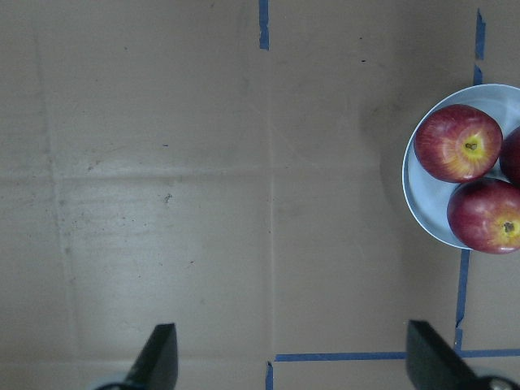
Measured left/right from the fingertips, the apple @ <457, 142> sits 0.17 m right.
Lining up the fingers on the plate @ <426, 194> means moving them 0.18 m right and 0.03 m up.
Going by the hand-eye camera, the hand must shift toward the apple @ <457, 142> up.
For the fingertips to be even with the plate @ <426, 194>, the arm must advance 0.28 m.
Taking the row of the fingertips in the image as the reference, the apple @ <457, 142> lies above it.
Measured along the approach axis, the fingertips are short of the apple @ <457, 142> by 0.21 m.
